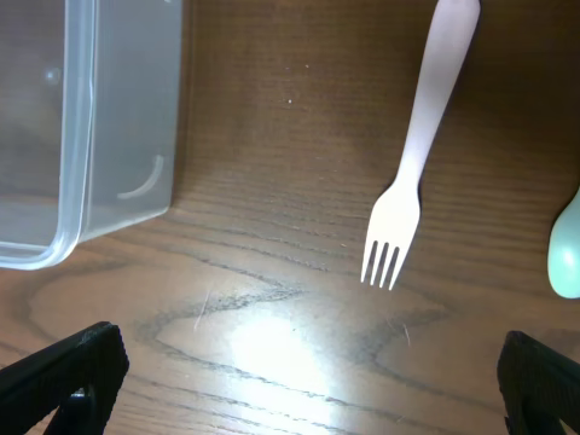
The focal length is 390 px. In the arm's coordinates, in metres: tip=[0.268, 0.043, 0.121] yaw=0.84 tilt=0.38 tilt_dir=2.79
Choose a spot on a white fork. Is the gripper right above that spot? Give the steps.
White fork: pixel (394, 221)
Spot straight below the gripper: (340, 259)
Offset right in the image ~ 0.030 m
Offset up in the image ~ 0.022 m
Image right, in the arm's axes = (cos(yaw), sin(yaw)) = (cos(0.84), sin(0.84)) = (0.667, 0.745)
Image up, in the arm's axes = (-sin(yaw), cos(yaw)) = (-0.745, 0.667)
Move = offset right * image right + offset up * image up = 0.030 * (0.667, 0.745) + 0.022 * (-0.745, 0.667) = (0.004, 0.037) m
Goal = tip + move = (0.268, 0.043) + (0.004, 0.037) = (0.272, 0.080) m
Distance to move = sqrt(0.004**2 + 0.037**2) = 0.037 m
Lined up (within 0.02 m)? 0.037 >= 0.02, so no
